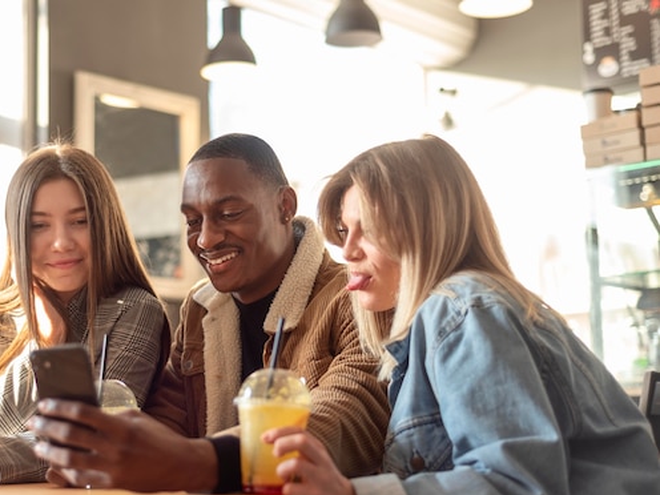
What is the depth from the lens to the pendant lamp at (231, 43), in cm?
540.2
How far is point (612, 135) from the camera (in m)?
4.207
